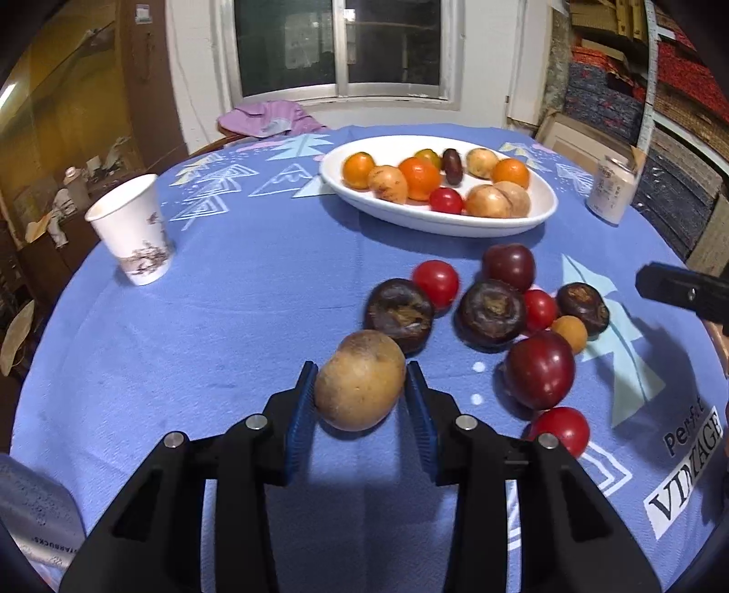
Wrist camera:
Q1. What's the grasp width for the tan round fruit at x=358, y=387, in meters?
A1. Something like 0.031 meters.

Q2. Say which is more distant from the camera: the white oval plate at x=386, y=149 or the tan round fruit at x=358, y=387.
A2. Farther: the white oval plate

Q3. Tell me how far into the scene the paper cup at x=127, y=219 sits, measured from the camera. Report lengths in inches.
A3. About 6.1 inches.

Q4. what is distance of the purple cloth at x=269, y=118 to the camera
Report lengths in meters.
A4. I'd say 0.849 meters.

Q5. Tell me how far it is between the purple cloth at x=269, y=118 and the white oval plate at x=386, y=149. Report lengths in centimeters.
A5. Somewhere around 79.3 centimeters.

